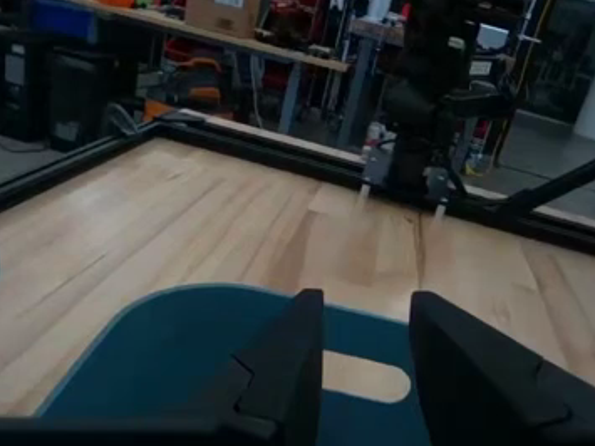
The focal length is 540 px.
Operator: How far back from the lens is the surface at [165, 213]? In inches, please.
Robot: 22.3 inches.
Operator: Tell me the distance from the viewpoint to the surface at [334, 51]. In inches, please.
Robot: 113.7 inches.
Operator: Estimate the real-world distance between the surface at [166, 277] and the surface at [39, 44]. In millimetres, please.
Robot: 2865 millimetres.
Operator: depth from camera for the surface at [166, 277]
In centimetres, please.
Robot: 45.7 centimetres.
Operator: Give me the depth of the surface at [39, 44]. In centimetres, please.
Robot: 286.1 centimetres.
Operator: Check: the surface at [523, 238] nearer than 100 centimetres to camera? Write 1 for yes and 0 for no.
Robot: 1
